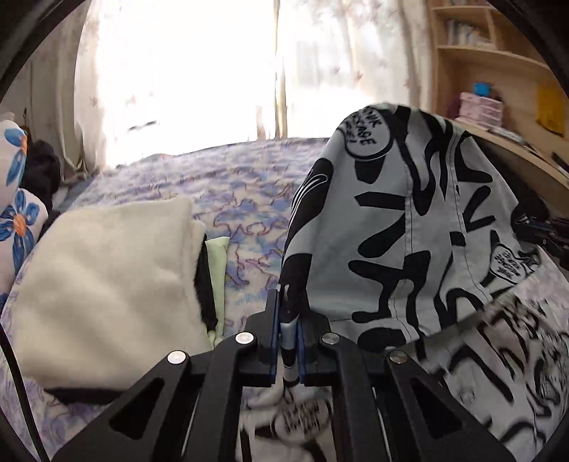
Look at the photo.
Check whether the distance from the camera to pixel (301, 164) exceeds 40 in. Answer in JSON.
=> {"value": false}
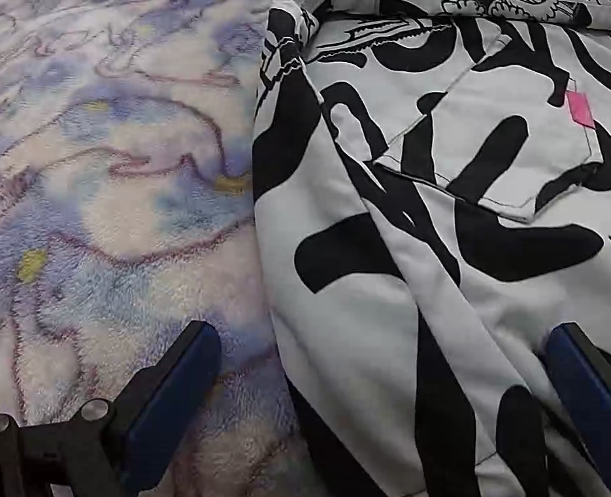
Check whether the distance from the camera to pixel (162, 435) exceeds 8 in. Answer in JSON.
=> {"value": false}
